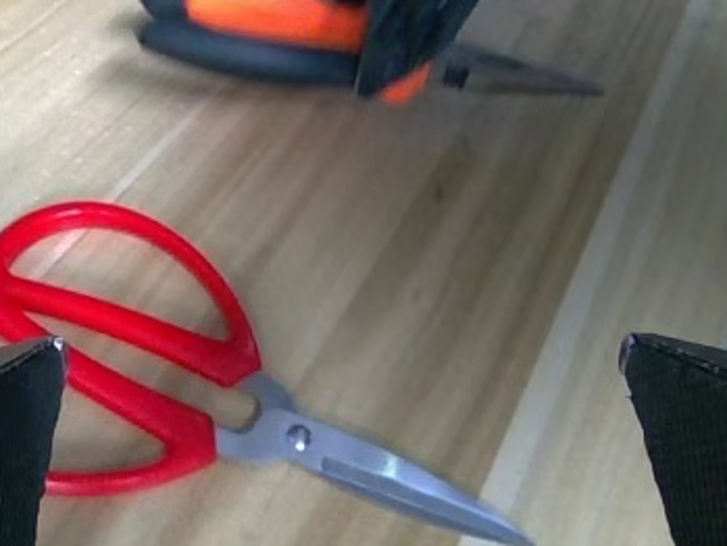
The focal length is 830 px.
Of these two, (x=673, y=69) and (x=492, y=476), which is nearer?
(x=492, y=476)

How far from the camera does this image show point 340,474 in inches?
8.51

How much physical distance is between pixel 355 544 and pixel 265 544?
0.023 metres

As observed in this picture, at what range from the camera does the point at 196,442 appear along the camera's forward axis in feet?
0.691

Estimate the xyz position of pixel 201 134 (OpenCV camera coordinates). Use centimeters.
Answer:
(-5.6, -4.8, 28.0)

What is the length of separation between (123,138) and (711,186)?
8.54 inches

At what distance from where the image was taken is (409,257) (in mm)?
269

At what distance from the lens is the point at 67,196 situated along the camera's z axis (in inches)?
9.94

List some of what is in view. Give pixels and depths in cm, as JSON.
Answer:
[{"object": "scissors", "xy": [130, 332], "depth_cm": 22.3}]

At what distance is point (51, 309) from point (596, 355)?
16.5 cm

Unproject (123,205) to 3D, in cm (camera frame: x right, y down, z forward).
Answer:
(-7.6, -2.2, 25.6)

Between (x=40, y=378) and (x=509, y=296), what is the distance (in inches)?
7.71

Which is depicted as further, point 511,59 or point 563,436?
point 511,59

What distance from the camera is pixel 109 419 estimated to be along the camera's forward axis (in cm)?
21.3

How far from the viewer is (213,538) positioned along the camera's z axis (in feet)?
0.663

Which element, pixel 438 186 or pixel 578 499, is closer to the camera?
pixel 578 499

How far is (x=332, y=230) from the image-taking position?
26.8 centimetres

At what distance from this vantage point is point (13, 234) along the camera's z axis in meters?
0.233
